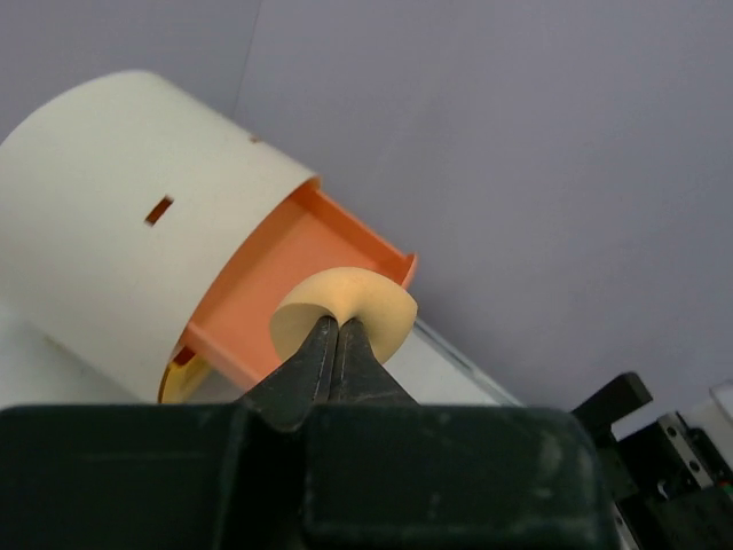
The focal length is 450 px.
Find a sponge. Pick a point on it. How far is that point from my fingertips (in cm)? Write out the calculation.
Where the fingertips would meet: pixel (341, 330), depth ≈ 14.9 cm
Sponge: pixel (341, 292), depth ≈ 15.0 cm
Ahead = object depth − fingertip depth = 15.0 − 14.9 = 0.1 cm
Right of the fingertips ≈ 0.0 cm
Down from the fingertips ≈ -1.2 cm
Distance = √(ahead² + right² + down²) = √(0.1² + 0.0² + (-1.2)²) = 1.2 cm
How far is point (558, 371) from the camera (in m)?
0.637
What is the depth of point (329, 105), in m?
0.605
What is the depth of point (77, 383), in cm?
42.8
